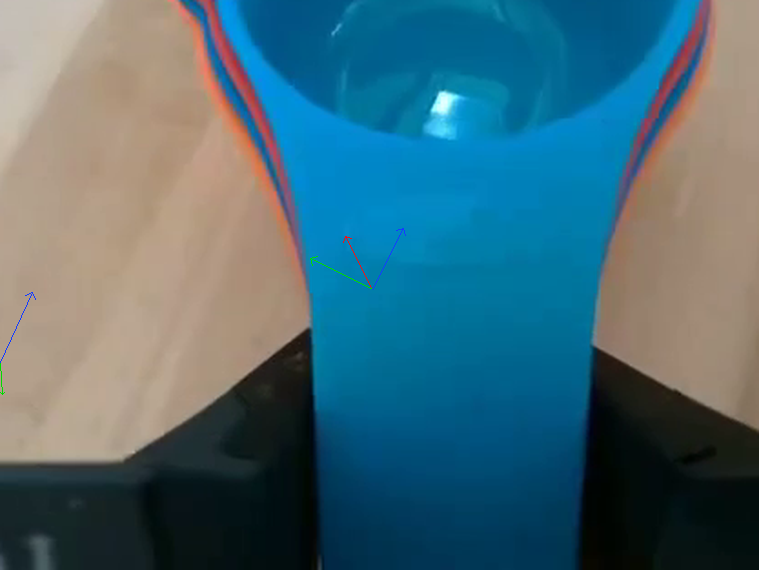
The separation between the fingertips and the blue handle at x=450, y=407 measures 3 cm.
